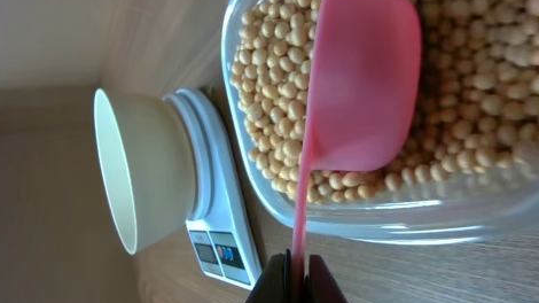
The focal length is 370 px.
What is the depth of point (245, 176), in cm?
35.9
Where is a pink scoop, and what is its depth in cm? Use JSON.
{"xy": [366, 62], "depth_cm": 11.0}
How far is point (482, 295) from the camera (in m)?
0.175
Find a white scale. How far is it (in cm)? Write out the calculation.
Position in the image: (218, 228)
Edge pixels: (183, 90), (233, 283)
Size in pixels = sqrt((233 - 183)^2 + (283 - 90)^2) = 199 px
Physical size: about 21.2 cm
Distance from the camera = focal length * physical size / size in pixels = 370 * 21.2 / 199 = 39.4 cm
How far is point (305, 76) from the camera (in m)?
0.156
